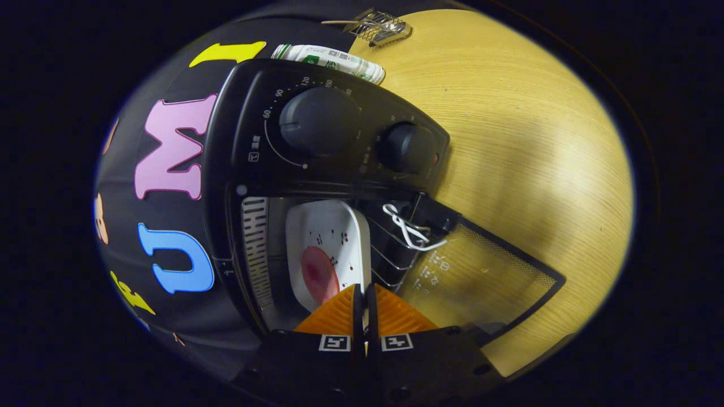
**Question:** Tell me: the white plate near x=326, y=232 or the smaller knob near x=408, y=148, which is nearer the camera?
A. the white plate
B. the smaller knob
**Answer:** B.

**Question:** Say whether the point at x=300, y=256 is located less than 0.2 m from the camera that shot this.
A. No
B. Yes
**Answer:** A.

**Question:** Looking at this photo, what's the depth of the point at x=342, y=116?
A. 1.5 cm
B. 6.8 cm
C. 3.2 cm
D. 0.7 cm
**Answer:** B.

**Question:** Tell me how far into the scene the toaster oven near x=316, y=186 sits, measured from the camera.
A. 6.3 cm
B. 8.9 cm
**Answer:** B.

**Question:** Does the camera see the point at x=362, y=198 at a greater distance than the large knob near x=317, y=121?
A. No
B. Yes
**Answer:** B.

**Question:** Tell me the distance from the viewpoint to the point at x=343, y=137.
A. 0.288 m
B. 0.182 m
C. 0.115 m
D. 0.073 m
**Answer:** D.

